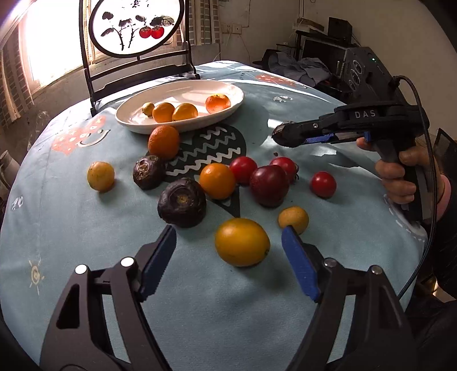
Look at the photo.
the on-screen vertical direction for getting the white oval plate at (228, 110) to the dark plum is down
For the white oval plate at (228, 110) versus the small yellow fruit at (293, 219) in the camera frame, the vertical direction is up.
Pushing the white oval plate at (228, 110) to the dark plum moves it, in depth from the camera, closer
